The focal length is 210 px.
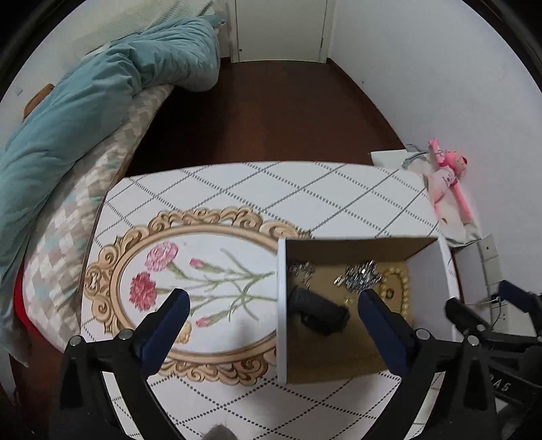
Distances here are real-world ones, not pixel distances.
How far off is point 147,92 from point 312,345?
2.401ft

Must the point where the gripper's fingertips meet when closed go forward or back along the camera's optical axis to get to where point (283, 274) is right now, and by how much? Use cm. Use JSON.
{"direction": "forward", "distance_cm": 2.8}

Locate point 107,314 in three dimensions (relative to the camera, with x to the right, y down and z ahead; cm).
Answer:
(-21.9, 11.2, 19.4)

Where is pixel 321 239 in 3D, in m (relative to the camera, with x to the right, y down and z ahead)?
(0.042, 0.008, 0.173)

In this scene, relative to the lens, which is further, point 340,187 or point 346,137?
point 346,137

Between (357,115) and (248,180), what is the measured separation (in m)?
1.20

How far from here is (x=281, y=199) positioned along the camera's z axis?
273 mm

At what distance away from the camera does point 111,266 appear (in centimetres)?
22.3

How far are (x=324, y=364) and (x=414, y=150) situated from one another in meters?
1.02

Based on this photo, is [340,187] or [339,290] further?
[340,187]

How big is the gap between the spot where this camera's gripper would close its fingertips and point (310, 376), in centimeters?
9.0

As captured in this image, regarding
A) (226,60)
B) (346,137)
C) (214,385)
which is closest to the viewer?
(214,385)

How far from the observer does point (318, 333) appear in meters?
0.20

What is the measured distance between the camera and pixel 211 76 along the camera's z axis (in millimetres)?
804

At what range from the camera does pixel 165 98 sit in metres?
0.54

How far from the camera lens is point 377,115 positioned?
3.450 feet

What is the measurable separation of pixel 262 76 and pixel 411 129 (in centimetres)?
117.7

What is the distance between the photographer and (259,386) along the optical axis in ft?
0.57

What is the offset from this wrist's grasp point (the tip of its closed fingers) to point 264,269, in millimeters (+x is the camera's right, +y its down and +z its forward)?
(-9, 10, 101)

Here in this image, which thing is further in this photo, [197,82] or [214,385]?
[197,82]

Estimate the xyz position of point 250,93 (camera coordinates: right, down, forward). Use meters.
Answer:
(-0.150, -0.915, 1.173)

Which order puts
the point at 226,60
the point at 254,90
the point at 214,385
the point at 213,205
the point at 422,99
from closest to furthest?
the point at 214,385, the point at 213,205, the point at 422,99, the point at 254,90, the point at 226,60

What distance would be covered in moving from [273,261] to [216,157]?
80.3 cm

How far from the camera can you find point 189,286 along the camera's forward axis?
22.0cm

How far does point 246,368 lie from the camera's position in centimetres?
18.4

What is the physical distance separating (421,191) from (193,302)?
38.6cm

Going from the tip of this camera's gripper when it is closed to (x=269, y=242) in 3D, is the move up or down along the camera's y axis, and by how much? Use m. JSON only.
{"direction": "up", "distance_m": 0.021}
